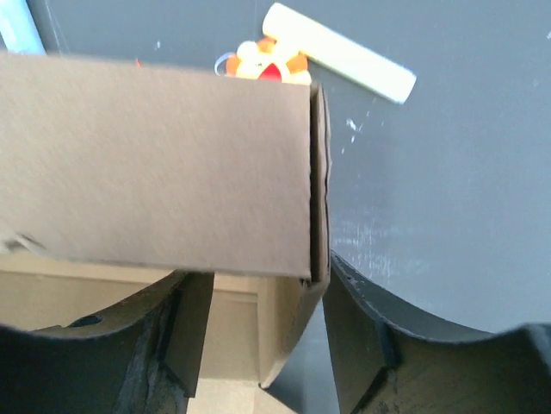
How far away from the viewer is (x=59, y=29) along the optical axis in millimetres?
256

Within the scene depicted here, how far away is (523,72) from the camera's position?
10.14 inches

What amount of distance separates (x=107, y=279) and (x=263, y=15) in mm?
230

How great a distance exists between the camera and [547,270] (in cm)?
24.8

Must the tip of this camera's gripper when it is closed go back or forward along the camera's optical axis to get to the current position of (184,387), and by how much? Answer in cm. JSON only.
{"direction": "back", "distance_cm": 4.7}

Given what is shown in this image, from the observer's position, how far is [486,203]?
25.1cm

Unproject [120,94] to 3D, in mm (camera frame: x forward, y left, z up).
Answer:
(87, 40, 30)

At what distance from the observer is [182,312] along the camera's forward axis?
98 millimetres

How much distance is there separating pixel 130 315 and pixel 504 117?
11.41 inches

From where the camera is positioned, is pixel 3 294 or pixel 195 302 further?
pixel 3 294

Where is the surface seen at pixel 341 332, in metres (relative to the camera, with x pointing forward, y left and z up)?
(0.110, -0.021, -0.040)

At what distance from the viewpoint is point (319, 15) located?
0.848ft

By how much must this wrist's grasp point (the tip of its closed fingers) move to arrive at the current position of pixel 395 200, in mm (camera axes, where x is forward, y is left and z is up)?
(101, -93, 27)

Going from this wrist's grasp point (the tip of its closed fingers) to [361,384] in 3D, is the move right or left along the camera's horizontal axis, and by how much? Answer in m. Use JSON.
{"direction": "right", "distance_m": 0.026}

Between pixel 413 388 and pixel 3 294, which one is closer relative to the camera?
pixel 413 388

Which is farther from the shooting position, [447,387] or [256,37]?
[256,37]

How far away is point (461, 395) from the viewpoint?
0.048 metres

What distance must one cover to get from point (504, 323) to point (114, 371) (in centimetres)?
27.8

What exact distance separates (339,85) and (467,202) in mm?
130

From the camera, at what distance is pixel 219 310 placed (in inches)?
9.29

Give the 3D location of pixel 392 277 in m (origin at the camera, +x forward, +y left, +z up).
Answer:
(0.247, -0.085, -0.049)

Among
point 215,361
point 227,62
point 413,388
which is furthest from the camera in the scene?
point 227,62

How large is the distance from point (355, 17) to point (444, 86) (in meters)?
0.087

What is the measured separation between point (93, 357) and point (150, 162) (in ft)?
0.151

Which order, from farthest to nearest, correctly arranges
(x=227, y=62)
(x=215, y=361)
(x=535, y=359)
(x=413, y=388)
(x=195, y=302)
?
(x=227, y=62) > (x=215, y=361) > (x=195, y=302) > (x=413, y=388) > (x=535, y=359)

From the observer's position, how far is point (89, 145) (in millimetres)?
81

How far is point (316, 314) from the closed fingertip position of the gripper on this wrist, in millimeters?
116
